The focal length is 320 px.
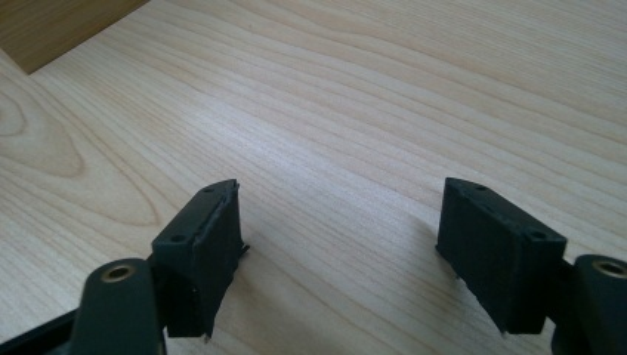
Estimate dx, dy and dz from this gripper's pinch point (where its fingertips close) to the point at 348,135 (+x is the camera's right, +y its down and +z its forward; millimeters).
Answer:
(5, -23, 16)

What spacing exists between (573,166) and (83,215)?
7.05 inches

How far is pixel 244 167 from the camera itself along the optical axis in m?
0.12

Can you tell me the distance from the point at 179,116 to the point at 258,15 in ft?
0.24

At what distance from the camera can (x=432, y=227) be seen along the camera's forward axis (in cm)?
10.9

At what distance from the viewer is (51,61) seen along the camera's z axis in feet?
0.49

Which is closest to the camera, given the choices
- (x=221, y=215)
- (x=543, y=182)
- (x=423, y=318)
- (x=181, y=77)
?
(x=221, y=215)

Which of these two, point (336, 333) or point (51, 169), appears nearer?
point (336, 333)

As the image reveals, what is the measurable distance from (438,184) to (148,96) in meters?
0.12

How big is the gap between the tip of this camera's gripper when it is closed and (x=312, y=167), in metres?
0.02

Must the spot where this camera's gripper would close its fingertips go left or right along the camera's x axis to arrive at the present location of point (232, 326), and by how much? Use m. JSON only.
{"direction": "left", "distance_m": 0.032}

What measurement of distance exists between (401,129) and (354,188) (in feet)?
0.11

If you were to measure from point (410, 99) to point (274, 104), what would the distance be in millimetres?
58

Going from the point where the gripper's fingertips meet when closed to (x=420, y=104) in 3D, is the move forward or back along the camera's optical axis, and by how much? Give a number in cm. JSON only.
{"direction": "forward", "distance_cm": 2.5}

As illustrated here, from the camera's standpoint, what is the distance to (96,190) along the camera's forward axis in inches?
4.53

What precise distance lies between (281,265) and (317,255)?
1.2cm

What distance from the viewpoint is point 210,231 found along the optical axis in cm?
6.8

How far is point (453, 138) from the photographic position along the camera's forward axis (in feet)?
0.42

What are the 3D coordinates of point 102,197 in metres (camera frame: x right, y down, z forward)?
(-0.075, 0.007, 0.114)

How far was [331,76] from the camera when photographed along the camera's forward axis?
0.477 feet

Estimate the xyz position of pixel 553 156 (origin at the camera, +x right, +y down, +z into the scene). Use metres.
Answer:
(0.093, -0.008, 0.124)

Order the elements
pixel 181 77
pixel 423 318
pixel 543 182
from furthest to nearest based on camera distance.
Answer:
pixel 181 77
pixel 543 182
pixel 423 318

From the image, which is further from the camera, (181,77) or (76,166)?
(181,77)

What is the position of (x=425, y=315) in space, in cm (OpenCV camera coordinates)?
(3.3, 4.1, 9.5)

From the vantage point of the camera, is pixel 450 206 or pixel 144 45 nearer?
pixel 450 206

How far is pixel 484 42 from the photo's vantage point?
15.8 cm

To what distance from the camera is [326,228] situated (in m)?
0.11
